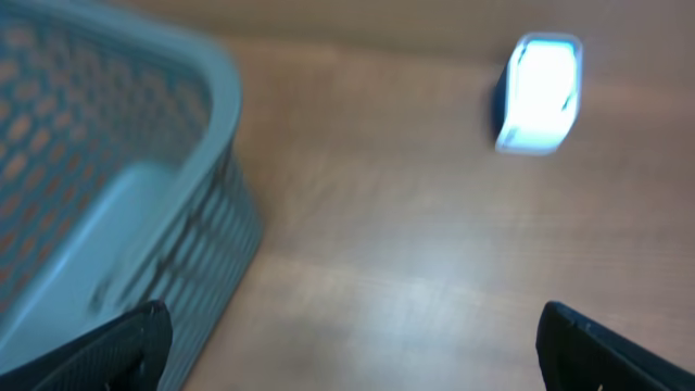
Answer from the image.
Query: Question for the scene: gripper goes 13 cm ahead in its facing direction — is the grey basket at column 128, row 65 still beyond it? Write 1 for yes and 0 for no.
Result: 1
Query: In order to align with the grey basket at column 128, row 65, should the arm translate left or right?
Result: left
